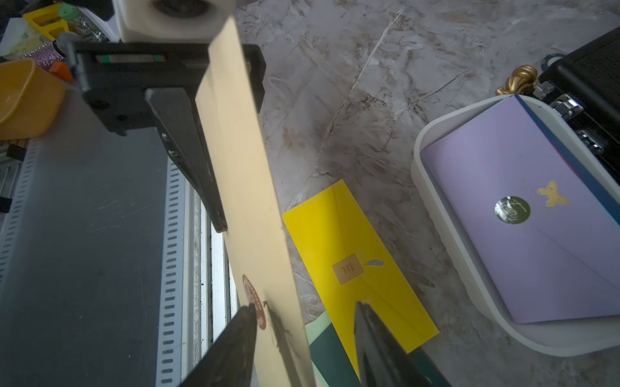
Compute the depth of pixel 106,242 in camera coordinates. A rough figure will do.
39 cm
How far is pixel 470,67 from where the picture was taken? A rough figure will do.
35 cm
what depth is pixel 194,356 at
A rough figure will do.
30 cm
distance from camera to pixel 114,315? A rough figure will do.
34 cm
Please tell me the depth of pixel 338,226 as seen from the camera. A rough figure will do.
32 cm
